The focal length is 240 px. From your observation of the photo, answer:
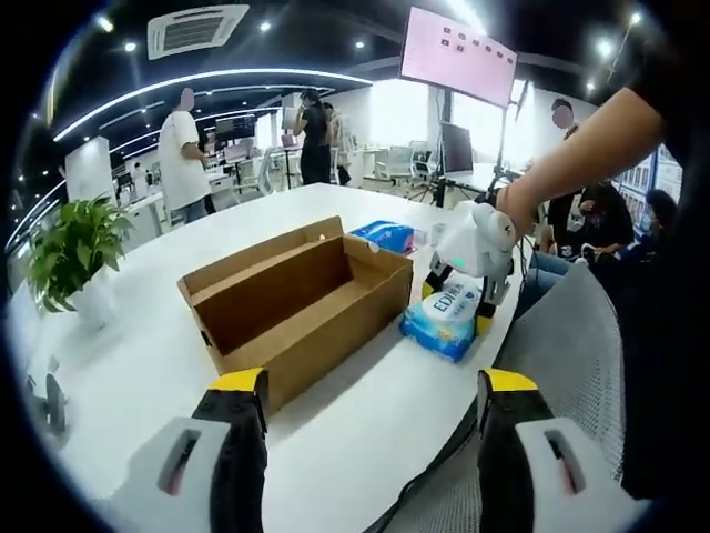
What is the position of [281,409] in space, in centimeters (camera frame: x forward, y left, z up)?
(23.1, 10.5, -16.6)

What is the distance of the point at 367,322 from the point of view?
305mm

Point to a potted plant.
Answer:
(75,253)

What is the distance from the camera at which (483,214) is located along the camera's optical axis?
0.197 m

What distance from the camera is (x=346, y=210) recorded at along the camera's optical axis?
0.833 m

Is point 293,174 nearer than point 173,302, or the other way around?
point 173,302

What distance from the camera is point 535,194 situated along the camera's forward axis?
20.9 cm

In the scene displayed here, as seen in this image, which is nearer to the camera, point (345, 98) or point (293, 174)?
point (293, 174)

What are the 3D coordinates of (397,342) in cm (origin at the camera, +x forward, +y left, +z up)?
(32.7, -4.2, -10.5)

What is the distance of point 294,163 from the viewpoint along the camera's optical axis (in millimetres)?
3646

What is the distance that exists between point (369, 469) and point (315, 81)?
6476mm

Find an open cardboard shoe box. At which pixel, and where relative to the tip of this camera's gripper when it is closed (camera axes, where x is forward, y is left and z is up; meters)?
(297, 305), offset (0.261, 0.119, -0.011)

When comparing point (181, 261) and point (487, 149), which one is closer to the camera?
point (181, 261)

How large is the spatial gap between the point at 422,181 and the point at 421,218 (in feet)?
12.212

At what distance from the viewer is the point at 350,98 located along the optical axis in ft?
15.846

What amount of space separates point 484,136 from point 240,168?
13.744 feet

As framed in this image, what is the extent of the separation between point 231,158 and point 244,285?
11.005 ft

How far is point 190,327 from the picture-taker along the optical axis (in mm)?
327

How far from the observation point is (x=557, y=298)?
0.252 metres

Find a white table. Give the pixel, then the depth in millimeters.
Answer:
(366, 433), 212 millimeters
